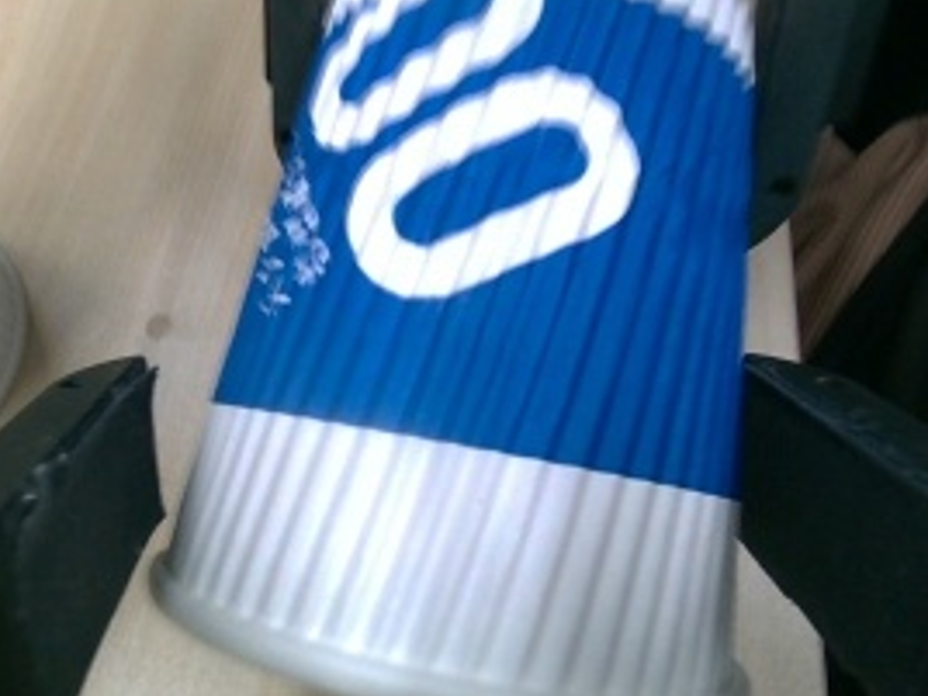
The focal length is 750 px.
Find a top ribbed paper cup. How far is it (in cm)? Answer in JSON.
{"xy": [451, 548], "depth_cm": 6.4}
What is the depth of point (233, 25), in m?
0.225
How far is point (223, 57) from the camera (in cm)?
22.0
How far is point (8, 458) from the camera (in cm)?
7.2
